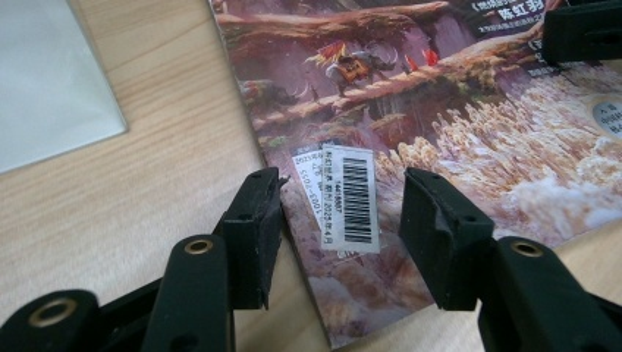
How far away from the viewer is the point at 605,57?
0.480 feet

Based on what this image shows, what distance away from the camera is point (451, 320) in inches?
4.03

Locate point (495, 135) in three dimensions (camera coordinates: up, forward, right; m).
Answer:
(0.016, 0.125, 0.072)

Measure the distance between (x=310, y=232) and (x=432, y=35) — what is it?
0.405 feet

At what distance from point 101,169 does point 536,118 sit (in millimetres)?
173

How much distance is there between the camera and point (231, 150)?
0.12 m

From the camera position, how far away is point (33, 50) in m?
0.13

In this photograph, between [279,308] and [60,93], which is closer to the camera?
[279,308]

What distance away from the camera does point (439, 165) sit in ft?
0.36

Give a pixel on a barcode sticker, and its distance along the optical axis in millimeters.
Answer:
[351,194], 99 millimeters

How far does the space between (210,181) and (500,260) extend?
3.59 inches

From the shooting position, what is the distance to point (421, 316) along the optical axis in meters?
0.10

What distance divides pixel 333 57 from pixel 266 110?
1.69 inches

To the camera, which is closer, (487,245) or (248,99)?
(487,245)

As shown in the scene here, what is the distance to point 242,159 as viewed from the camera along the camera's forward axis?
118 millimetres

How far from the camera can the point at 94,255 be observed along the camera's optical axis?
9.7cm

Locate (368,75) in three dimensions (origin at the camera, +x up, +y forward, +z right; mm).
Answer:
(42, 131, 24)

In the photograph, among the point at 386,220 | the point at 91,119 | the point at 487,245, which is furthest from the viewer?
the point at 91,119
